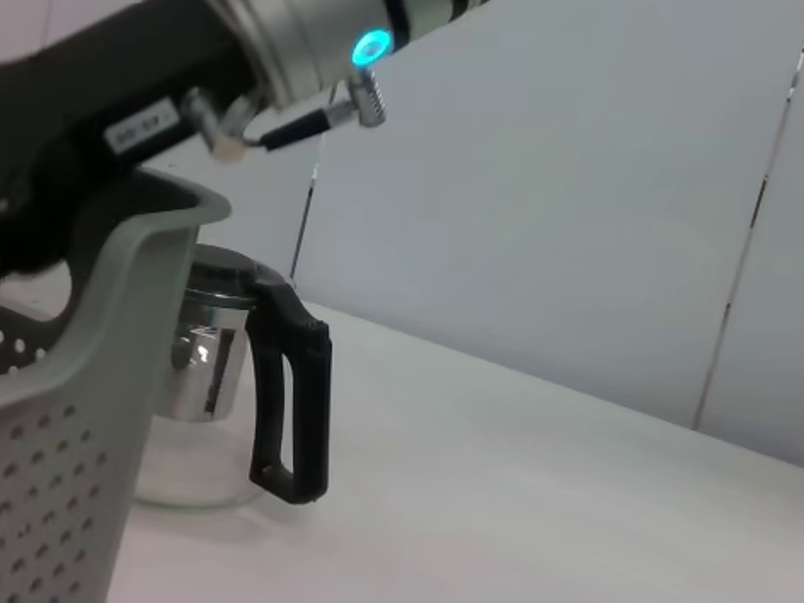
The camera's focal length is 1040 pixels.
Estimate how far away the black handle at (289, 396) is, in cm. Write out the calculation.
Actual size: about 10.8 cm
Opposite edges: (289, 285), (289, 503)
Apparent size = 503 - 285 = 218 px
Depth = focal length * actual size / apparent size = 1040 * 10.8 / 218 = 51.5 cm
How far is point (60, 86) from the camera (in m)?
0.316
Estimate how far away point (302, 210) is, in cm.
95.2
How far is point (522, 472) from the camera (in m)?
0.678
